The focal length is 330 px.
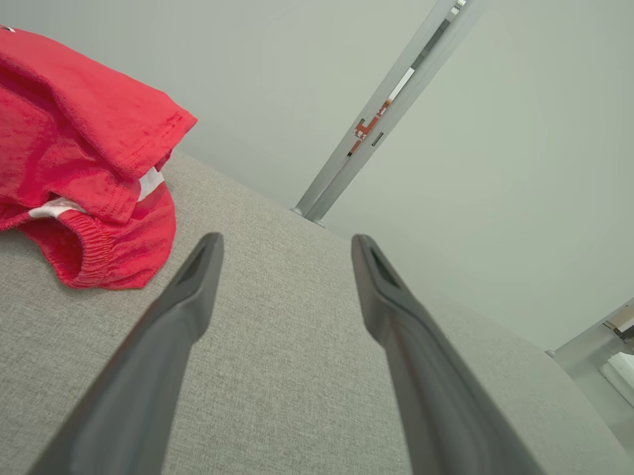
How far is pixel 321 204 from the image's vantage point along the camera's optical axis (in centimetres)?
79.8

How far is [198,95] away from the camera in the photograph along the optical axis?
0.63m

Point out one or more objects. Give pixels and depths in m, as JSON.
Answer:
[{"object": "garment", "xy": [18, 145], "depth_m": 0.168}]

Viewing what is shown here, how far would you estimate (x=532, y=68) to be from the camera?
0.67 meters

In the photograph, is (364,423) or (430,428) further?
(364,423)

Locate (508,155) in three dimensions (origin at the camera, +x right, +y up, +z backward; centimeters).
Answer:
(42.3, 18.4, -76.0)

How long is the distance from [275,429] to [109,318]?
13.2 cm

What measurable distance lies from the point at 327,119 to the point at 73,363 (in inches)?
24.95

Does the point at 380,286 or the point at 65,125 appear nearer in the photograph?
the point at 380,286

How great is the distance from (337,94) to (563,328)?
3.354 ft

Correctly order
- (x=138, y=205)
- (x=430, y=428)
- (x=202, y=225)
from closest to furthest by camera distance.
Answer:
(x=430, y=428) → (x=138, y=205) → (x=202, y=225)

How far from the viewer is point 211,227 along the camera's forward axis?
0.32 meters

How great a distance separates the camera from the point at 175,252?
0.876 ft

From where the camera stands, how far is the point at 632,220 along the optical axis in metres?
0.88

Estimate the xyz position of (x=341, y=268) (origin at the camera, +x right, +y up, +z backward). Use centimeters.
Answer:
(3.0, -3.9, -41.9)

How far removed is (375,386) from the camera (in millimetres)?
294

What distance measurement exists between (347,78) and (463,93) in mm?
239

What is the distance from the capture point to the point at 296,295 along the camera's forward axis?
12.59 inches
